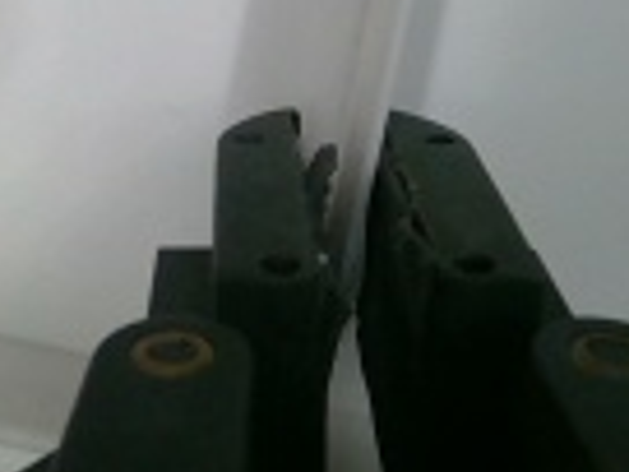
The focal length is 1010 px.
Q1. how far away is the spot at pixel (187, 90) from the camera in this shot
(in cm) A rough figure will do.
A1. About 11 centimeters from the camera.

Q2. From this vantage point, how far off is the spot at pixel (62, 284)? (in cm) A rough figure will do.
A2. 11 centimeters from the camera.

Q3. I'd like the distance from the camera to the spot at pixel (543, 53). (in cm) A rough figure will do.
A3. About 11 centimeters.

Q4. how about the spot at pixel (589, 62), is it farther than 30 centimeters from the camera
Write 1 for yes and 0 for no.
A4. 0

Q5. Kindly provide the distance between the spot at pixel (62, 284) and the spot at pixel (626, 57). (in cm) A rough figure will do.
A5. ~7 centimeters

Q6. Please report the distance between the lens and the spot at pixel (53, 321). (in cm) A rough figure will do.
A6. 11 centimeters from the camera.

